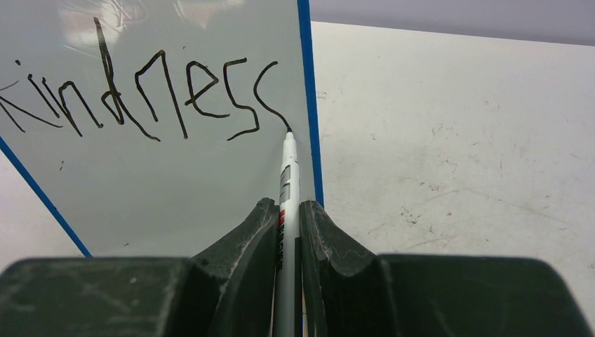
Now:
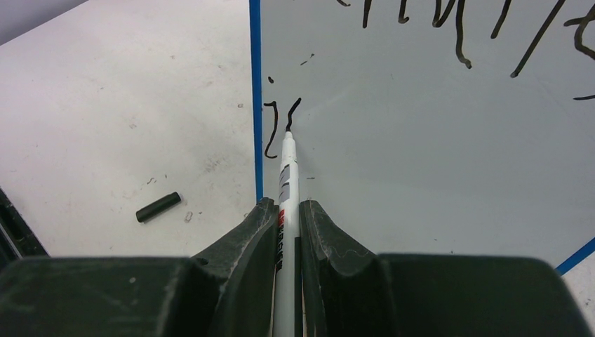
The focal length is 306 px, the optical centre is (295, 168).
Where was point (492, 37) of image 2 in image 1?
[156, 121]
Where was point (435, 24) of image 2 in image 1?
[120, 123]
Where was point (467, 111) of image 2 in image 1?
[181, 166]
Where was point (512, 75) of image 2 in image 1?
[185, 137]
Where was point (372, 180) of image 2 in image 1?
[166, 230]
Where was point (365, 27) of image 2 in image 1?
[82, 136]
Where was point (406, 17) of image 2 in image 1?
[101, 124]
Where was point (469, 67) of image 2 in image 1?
[159, 140]
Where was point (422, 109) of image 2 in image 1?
[156, 173]
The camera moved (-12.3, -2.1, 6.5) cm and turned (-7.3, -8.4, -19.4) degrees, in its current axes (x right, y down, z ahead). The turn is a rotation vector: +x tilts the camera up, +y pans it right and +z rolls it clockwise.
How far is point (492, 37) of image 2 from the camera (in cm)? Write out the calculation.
Match in image 1: (156, 121)
Lens distortion: small
Corrected for the turn = (156, 121) rotated by (7.3, 8.4, 19.4) degrees = (232, 48)
Shift in x = 232 - 492 = -260 px
Pixels from centre = 232 - 295 = -63 px
Depth = (focal length * move right - pixels from centre * move ahead) / shift = (306 * (-12.3) - (-63) * 6.5) / (-260) = (-3763.8 - (-409.5)) / (-260) = -3354.3 / (-260) = 12.9 cm
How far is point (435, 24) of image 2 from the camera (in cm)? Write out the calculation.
Match in image 1: (120, 123)
Lens distortion: small
Corrected for the turn = (120, 123) rotated by (7.3, 8.4, 19.4) degrees = (199, 40)
Shift in x = 199 - 435 = -236 px
Pixels from centre = 199 - 295 = -96 px
Depth = (focal length * move right - pixels from centre * move ahead) / shift = (306 * (-12.3) - (-96) * 6.5) / (-236) = (-3763.8 - (-624)) / (-236) = -3139.8 / (-236) = 13.3 cm
